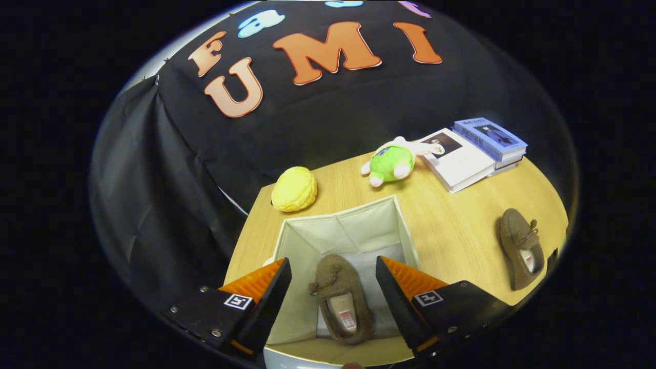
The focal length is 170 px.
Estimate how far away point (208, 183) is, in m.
0.758
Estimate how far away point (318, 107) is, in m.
0.600
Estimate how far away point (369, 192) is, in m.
0.494
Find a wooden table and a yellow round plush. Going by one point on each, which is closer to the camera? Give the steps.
Wooden table: pixel (450, 226), depth ≈ 30.0 cm
Yellow round plush: pixel (294, 189), depth ≈ 47.9 cm
Compare the depths: 30.0 < 47.9
Closer: wooden table
